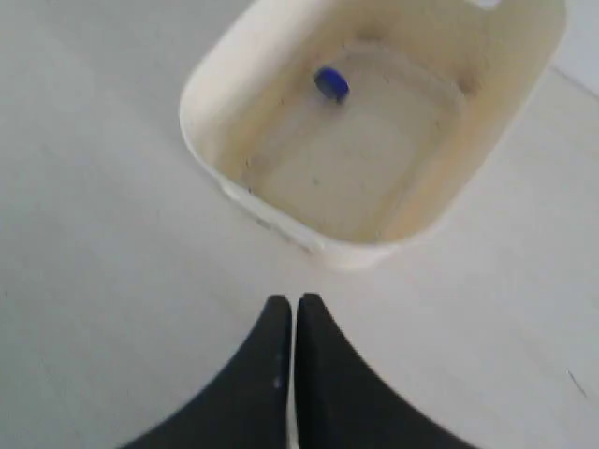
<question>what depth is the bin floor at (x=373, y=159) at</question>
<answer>40.9 centimeters</answer>
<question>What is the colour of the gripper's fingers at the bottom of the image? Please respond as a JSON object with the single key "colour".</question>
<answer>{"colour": "black"}</answer>
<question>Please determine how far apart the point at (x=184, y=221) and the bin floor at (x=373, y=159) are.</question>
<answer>17.4 centimeters</answer>
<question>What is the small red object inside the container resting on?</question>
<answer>The small object inside the container is blue rather than red, and it rests on the container's bottom.</answer>
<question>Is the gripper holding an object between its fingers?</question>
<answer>No, the gripper is not holding any object.</answer>
